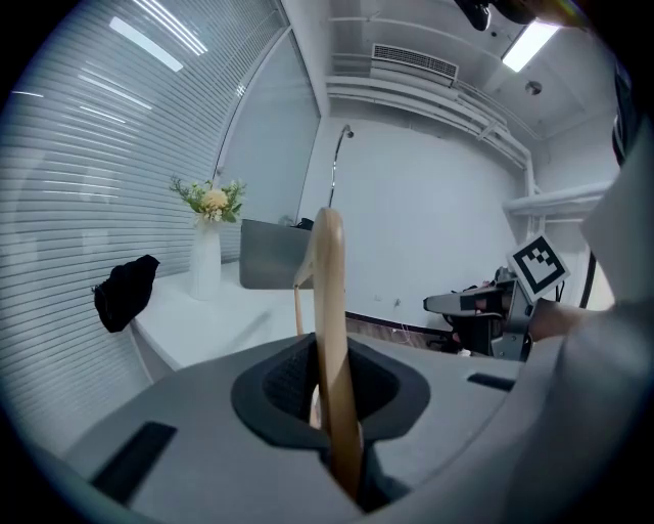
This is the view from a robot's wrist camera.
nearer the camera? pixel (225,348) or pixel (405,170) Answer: Pixel (225,348).
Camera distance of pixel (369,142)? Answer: ~1.65m.
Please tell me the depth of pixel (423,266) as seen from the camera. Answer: ~1.73m.
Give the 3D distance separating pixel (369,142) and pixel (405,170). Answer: ~0.57m.
